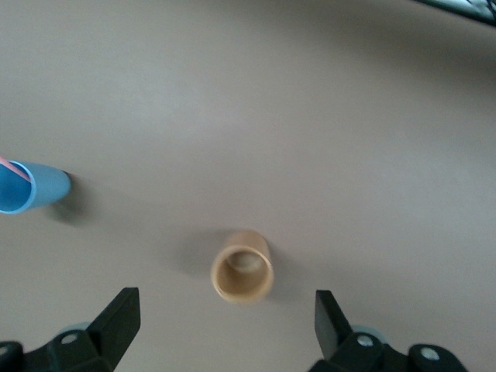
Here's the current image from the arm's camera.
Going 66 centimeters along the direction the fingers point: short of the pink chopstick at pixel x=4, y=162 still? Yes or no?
No
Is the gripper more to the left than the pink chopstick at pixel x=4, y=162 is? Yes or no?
No
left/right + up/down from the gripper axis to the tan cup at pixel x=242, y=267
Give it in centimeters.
Right: 0.1 centimeters, down: 11.9 centimeters
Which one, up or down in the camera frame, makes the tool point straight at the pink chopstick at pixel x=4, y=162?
Up
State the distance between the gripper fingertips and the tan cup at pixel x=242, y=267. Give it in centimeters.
36.2 centimeters
